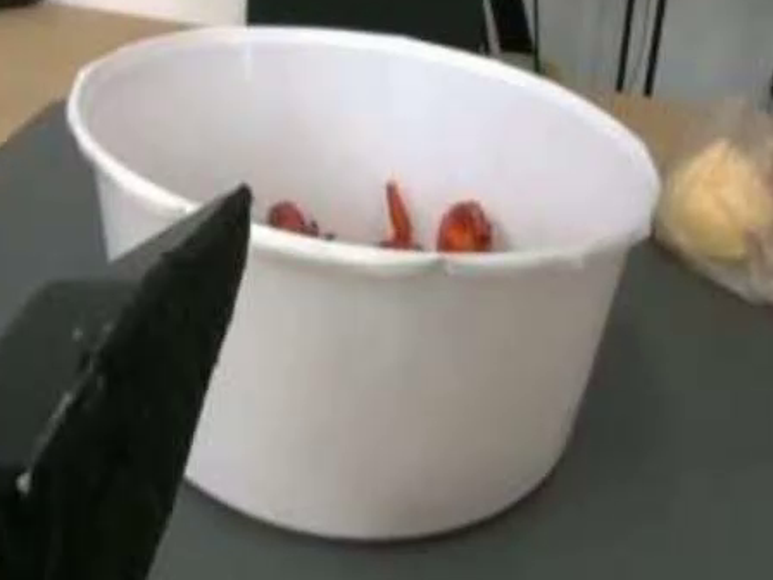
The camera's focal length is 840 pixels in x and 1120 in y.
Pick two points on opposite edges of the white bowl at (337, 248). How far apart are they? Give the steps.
True span: about 21.7 cm
Edge pixels: (270, 520), (390, 38)
Span in the image = sqrt((390 - 270)^2 + (520 - 38)^2) = 497 px
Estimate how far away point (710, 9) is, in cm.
327.2
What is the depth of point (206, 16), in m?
0.813
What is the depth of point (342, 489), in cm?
27.2
